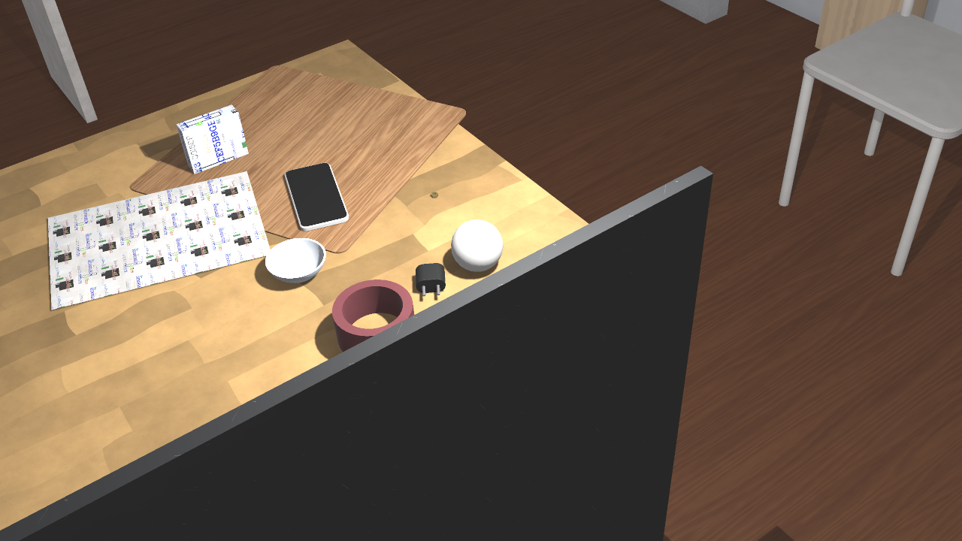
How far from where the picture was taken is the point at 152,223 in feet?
4.80

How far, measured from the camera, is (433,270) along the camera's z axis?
1327 millimetres

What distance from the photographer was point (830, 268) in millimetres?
2653

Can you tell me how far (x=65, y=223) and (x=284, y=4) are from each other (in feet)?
8.63

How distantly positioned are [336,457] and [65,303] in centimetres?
53.5

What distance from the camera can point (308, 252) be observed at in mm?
1385

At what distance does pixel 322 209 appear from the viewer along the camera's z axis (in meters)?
1.46

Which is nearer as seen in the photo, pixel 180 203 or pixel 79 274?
pixel 79 274

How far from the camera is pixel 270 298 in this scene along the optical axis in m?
1.34

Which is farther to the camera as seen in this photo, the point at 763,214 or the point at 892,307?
the point at 763,214

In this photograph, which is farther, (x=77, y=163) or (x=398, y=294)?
(x=77, y=163)

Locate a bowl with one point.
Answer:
(295, 260)

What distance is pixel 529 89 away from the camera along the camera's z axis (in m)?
3.37

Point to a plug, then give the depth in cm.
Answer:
(430,278), 131.5 cm

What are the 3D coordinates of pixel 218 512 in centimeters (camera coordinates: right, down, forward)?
(-25.4, 23.4, 96.9)

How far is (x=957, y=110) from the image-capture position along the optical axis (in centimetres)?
236.5

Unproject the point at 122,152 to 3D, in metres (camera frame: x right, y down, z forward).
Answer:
(-0.575, -0.190, 1.607)

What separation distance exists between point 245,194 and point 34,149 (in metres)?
2.07

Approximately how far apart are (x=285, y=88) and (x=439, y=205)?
43.5cm
